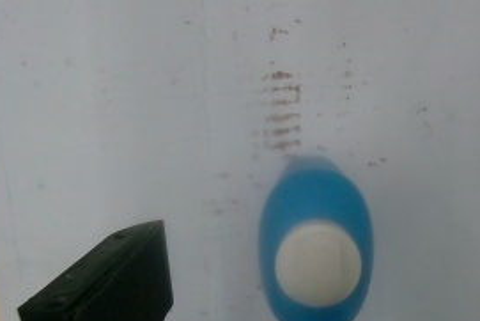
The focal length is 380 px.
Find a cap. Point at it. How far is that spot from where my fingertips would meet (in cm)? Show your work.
Where the fingertips would meet: at (330, 235), depth ≈ 11.2 cm
Cap: at (319, 265), depth ≈ 14.2 cm
Forward = object depth - fingertip depth = 14.2 - 11.2 = 3.0 cm
Right of the fingertips ≈ -0.1 cm
Down from the fingertips ≈ 1.3 cm
Distance = sqrt(forward^2 + right^2 + down^2) = sqrt(3.0^2 + (-0.1)^2 + 1.3^2) = 3.3 cm
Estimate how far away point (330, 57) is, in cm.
32.8
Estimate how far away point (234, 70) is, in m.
0.32
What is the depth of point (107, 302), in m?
0.07
